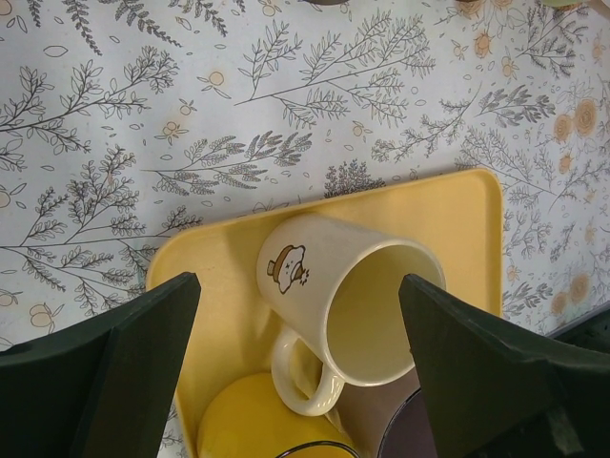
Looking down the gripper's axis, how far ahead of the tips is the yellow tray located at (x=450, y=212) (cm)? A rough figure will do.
14 centimetres
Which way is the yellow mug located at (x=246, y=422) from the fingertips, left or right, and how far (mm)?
32 millimetres to the left
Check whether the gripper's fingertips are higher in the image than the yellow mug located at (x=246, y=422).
Yes
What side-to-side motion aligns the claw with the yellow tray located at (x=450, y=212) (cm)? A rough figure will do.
13 centimetres to the right
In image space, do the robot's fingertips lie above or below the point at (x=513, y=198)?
Below
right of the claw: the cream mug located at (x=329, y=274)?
Yes
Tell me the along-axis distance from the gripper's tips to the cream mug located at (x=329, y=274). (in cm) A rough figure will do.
2 centimetres
